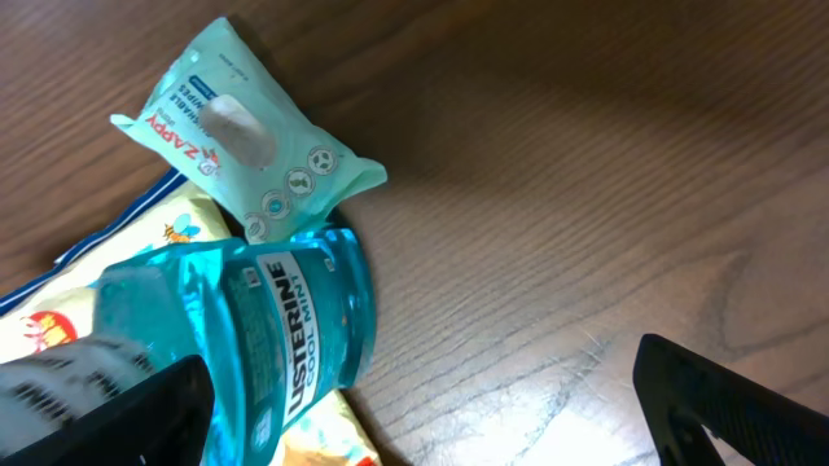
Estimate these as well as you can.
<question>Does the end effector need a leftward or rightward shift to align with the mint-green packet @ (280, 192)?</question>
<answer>Should be left.</answer>
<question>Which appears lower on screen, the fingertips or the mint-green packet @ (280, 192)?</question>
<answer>The fingertips are lower in the photo.</answer>
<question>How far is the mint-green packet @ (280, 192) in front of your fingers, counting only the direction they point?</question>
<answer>The mint-green packet @ (280, 192) is 12 cm ahead.</answer>
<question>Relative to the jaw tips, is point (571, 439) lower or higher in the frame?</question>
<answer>Point (571, 439) is lower in the frame.</answer>
